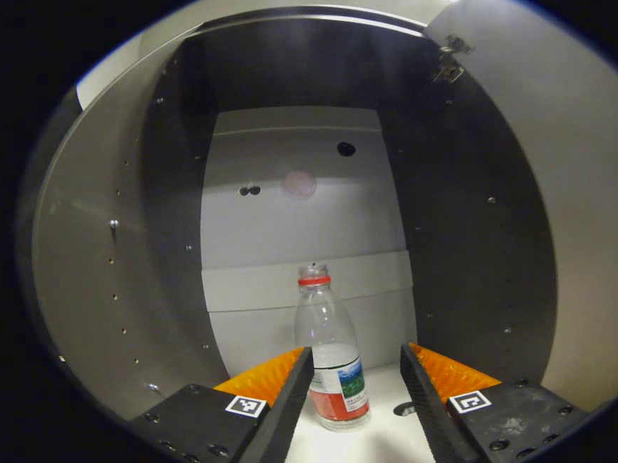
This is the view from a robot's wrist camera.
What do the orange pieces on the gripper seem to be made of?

Soft plastic or rubber

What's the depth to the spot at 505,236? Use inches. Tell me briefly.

Around 6.3 inches.

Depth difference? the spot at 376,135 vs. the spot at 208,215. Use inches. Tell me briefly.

I'd say 2.4 inches.

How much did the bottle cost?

The photo doesn't show what the bottle cost, so I can't tell.

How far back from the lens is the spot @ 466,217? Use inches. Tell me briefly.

That's 8.7 inches.

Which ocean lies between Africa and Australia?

The Indian Ocean lies between Africa and Australia.

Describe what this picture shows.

A clear bottle with a red ring at its neck and a colorful label stands on a white surface between the two jaws of a gripper, with a pale panel behind it and dark panels on either side.

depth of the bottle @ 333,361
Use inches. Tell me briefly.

Its depth is about 6.9 inches.

